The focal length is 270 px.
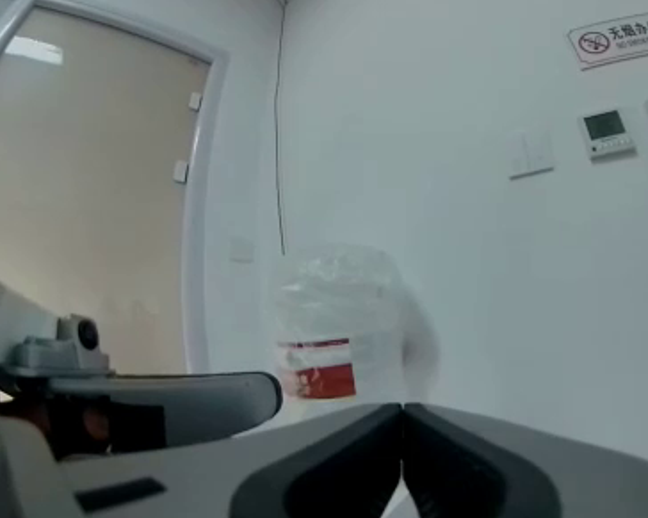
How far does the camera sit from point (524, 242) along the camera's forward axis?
39.3cm

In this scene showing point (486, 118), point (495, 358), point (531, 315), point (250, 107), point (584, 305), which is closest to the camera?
point (584, 305)

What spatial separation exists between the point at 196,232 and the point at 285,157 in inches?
16.95

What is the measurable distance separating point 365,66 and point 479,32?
37.3 centimetres

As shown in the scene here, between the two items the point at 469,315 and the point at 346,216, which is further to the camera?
the point at 346,216

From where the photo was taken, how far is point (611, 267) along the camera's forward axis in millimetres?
273

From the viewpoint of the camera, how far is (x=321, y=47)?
3.189ft

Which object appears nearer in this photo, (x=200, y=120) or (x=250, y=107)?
(x=200, y=120)

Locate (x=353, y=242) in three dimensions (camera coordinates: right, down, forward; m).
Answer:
(0.078, -0.043, 0.721)

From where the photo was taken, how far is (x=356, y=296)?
1.389 feet

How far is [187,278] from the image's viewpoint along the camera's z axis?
3.122 ft

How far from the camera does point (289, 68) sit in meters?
1.143

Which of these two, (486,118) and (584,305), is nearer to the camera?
(584,305)

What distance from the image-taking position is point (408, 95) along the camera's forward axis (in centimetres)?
62.1

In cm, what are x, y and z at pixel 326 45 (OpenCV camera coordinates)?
(-3.4, -85.4, 94.4)

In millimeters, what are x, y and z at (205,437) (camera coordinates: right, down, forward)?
(-55, 75, 104)

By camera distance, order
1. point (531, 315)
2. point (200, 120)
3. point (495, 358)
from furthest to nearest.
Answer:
point (200, 120) > point (495, 358) > point (531, 315)

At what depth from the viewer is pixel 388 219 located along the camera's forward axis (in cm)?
63.7

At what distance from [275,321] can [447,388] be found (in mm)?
378

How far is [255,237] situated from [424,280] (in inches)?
30.44

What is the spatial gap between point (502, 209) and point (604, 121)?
257 millimetres

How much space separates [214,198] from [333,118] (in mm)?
544

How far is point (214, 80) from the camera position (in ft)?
3.644
